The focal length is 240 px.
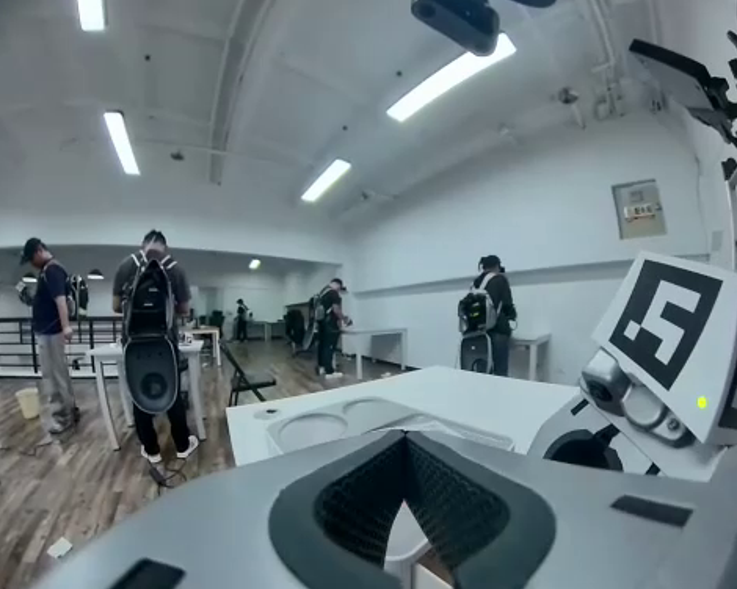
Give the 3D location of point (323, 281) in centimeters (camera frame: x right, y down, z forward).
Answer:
(-106.8, -32.3, 567.6)

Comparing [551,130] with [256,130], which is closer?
[551,130]

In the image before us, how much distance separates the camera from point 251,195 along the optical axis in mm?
3961

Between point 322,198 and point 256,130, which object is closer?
point 256,130

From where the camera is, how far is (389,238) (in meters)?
3.976

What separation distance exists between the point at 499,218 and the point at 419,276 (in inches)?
55.33

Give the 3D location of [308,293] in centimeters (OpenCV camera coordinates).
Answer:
(-143.3, -2.7, 561.5)

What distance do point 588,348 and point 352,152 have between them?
12.384 ft

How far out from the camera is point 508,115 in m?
1.920

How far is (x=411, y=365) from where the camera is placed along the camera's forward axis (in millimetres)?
3673

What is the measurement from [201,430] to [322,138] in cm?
351.1

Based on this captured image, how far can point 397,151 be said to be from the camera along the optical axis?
9.891ft

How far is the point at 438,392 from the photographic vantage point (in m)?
0.630

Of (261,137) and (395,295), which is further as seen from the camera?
(395,295)

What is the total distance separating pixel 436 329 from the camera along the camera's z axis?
3.265 m

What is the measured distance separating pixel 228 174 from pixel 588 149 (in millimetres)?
4902

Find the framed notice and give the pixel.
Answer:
(637, 209)

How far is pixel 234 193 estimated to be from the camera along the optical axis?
149.45 inches
